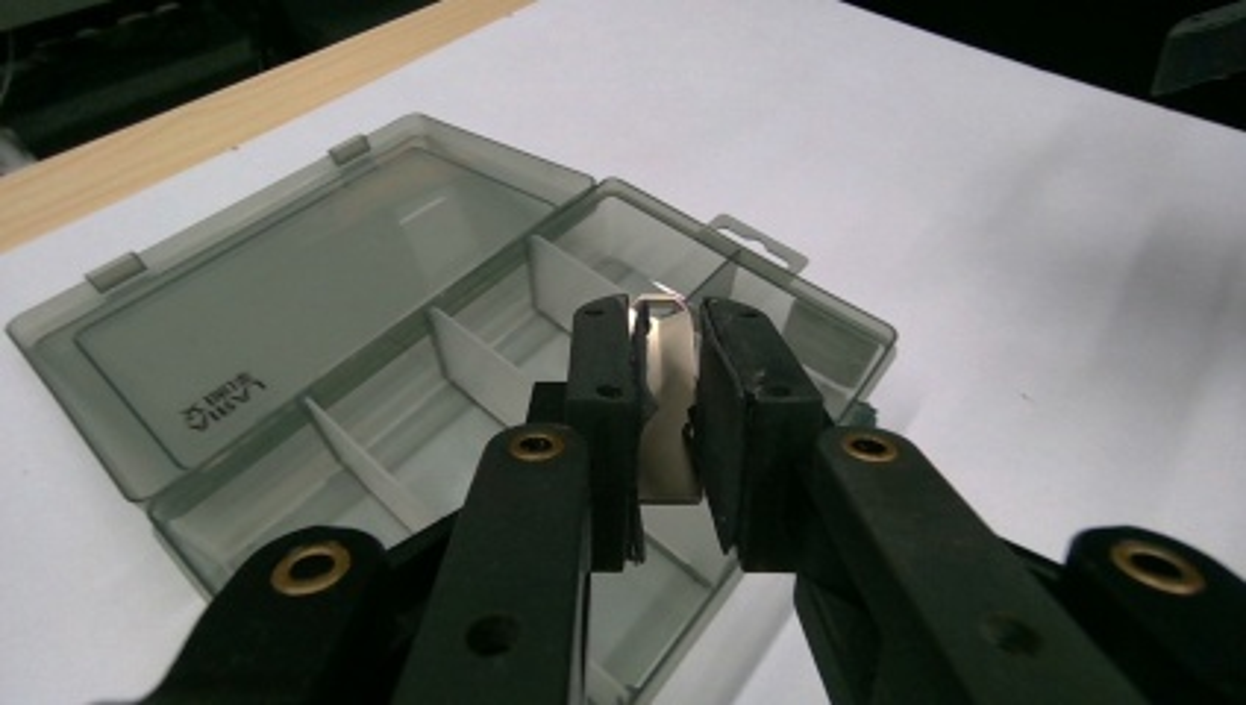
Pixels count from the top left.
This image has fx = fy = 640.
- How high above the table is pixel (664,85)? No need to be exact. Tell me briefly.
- It's 0 centimetres up.
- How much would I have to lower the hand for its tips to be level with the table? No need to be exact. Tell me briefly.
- I'd estimate 11 centimetres.
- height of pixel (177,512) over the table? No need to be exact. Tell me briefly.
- Its height is 3 centimetres.
